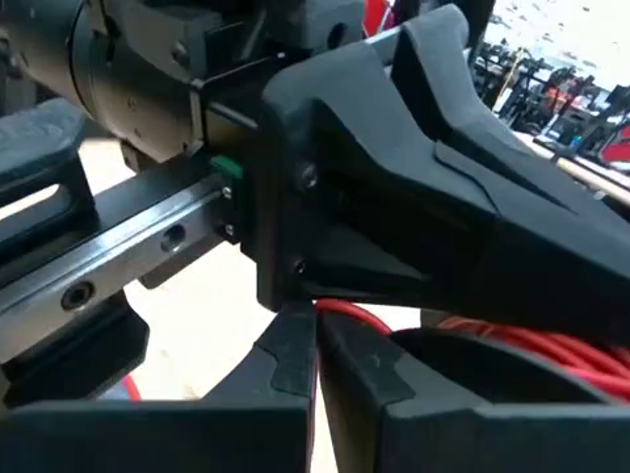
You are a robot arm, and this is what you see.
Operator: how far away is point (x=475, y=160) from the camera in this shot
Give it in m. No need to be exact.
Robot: Depth: 0.09 metres.
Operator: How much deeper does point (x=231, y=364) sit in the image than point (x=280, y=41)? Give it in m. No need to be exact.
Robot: About 0.23 metres further away.
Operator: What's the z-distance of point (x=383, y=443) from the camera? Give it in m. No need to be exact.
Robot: Roughly 0.06 metres.
